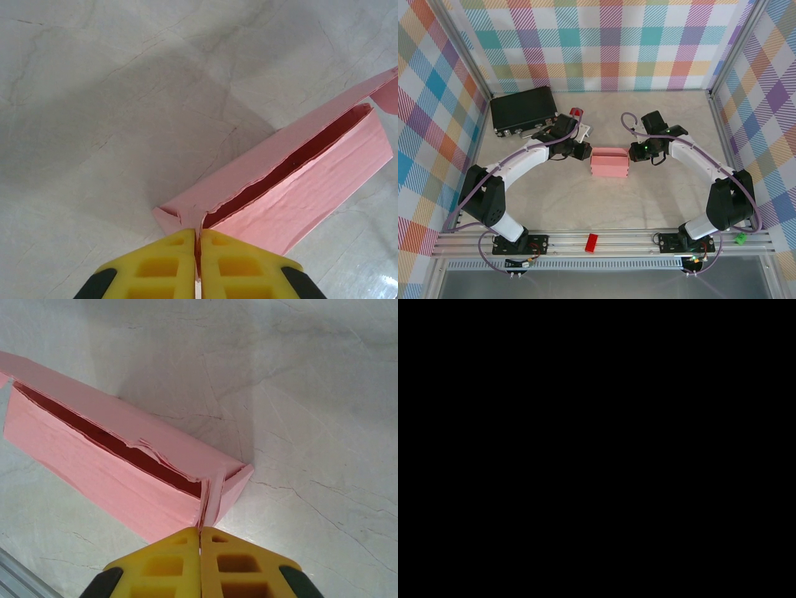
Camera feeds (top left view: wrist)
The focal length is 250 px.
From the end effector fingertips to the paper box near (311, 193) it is 78 millimetres.
